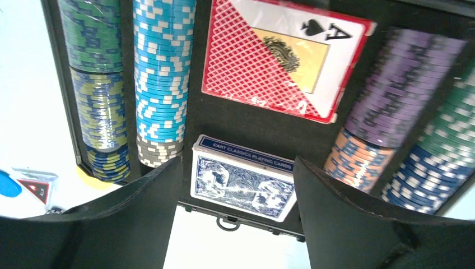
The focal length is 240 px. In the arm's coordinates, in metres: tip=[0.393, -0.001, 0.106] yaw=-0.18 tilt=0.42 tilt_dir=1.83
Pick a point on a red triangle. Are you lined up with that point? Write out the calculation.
Red triangle: pixel (248, 78)
Going straight down, the gripper lands at: (247, 129)
Gap right in the image ≈ 0.002 m
Gap up in the image ≈ 0.042 m
Image right, in the arm's axes = (cos(yaw), sin(yaw)) = (cos(-0.18), sin(-0.18)) = (0.984, -0.179)
Image up, in the arm's axes = (-sin(yaw), cos(yaw)) = (0.179, 0.984)
Move = gap right · image right + gap up · image up = 0.002 · (0.984, -0.179) + 0.042 · (0.179, 0.984) = (0.009, 0.041) m
Target = tip + move = (0.393, -0.001) + (0.009, 0.041) = (0.402, 0.040) m
Length of the move = √(0.009² + 0.041²) = 0.042 m
Lined up (within 0.02 m)? 0.042 ≥ 0.02, so no
